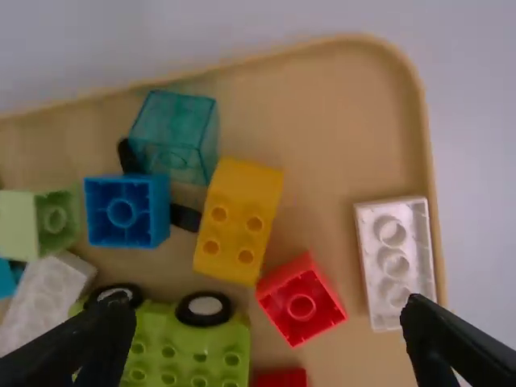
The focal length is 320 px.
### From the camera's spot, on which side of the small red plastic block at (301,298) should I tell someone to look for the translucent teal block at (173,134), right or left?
left

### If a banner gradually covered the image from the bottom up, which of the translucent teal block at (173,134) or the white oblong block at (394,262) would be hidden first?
the white oblong block

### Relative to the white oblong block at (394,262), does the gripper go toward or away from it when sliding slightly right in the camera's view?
toward

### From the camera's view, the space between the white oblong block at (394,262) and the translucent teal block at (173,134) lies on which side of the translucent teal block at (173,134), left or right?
right

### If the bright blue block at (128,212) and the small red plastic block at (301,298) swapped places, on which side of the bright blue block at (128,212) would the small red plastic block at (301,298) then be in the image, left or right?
left

